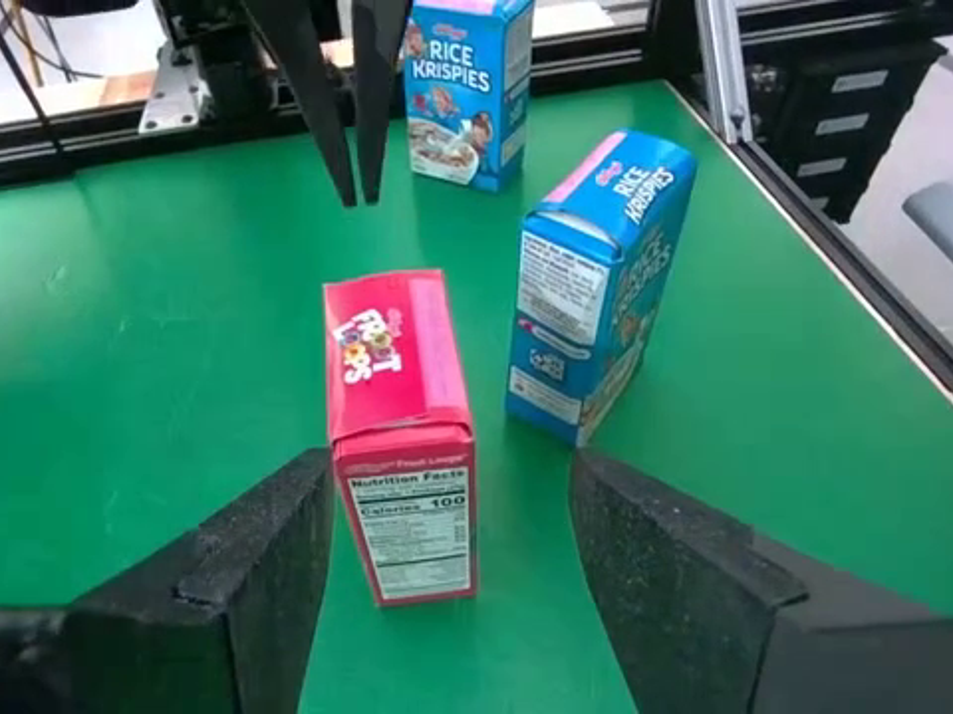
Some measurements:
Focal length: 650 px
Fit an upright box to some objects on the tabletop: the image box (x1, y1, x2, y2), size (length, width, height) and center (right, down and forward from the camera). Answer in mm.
blue cereal box: [506, 131, 697, 446], [72, 42, 128], [53, -19, 290] mm

